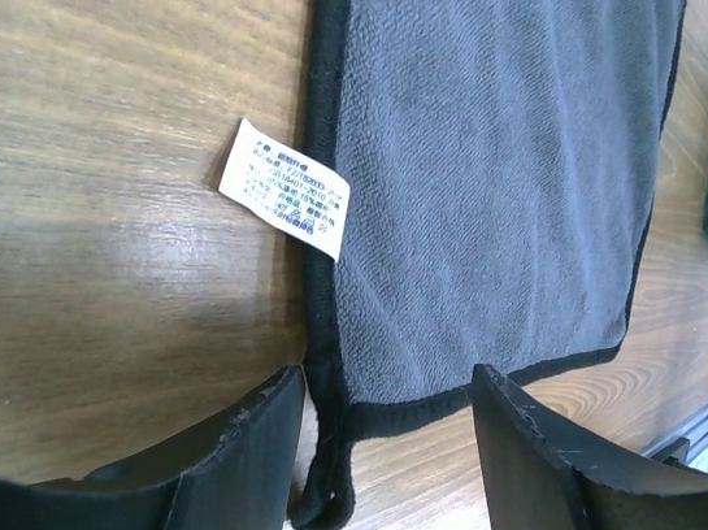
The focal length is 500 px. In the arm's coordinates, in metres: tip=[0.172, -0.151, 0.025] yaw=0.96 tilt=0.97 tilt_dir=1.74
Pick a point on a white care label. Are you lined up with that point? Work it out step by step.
White care label: at (291, 191)
Spot straight below the gripper: (353, 359)
Offset right in the picture ≈ -0.017 m
Offset up in the picture ≈ 0.052 m
Picture right, in the arm's axes = (cos(yaw), sin(yaw)) = (cos(0.96), sin(0.96)) = (0.574, 0.819)
Picture up, in the arm's axes = (-sin(yaw), cos(yaw)) = (-0.819, 0.574)
Move = offset right × picture right + offset up × picture up = -0.017 × (0.574, 0.819) + 0.052 × (-0.819, 0.574) = (-0.052, 0.016) m
Target = tip + move = (0.172, -0.151) + (-0.052, 0.016) = (0.120, -0.135) m
Length of the move = √((-0.052)² + 0.016²) = 0.054 m
Lined up (within 0.02 m)? 0.054 ≥ 0.02, so no
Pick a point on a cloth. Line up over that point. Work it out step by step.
Cloth: at (487, 129)
Spot straight below the gripper: (353, 359)
Offset right in the picture ≈ 0.075 m
Offset up in the picture ≈ 0.072 m
Picture right, in the arm's axes = (cos(yaw), sin(yaw)) = (cos(0.96), sin(0.96)) = (0.574, 0.819)
Picture up, in the arm's axes = (-sin(yaw), cos(yaw)) = (-0.819, 0.574)
Move = offset right × picture right + offset up × picture up = 0.075 × (0.574, 0.819) + 0.072 × (-0.819, 0.574) = (-0.016, 0.103) m
Target = tip + move = (0.172, -0.151) + (-0.016, 0.103) = (0.156, -0.048) m
Length of the move = √((-0.016)² + 0.103²) = 0.104 m
Lined up before moving (within 0.02 m)? 0.104 ≥ 0.02, so no
